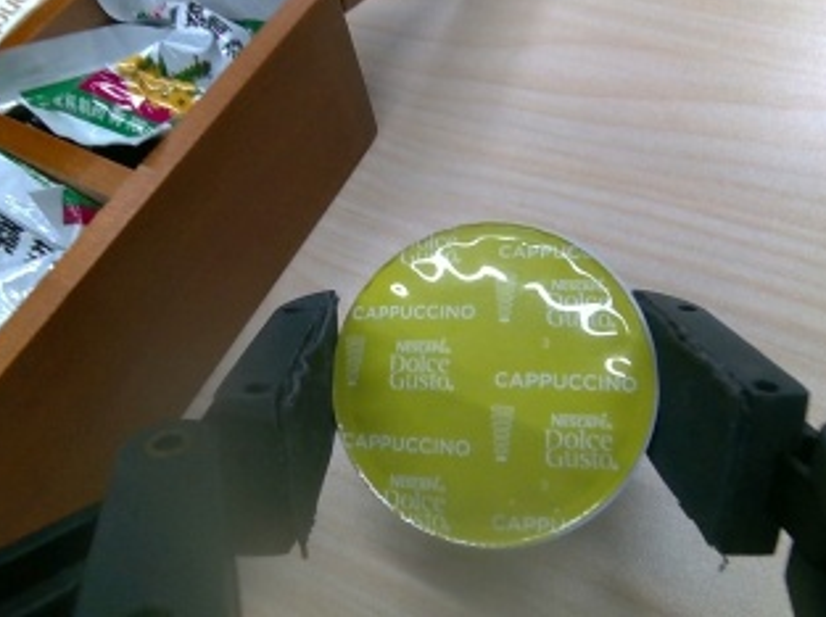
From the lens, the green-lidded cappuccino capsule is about 0.083 m away.
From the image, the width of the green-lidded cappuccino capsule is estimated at 0.047 m.
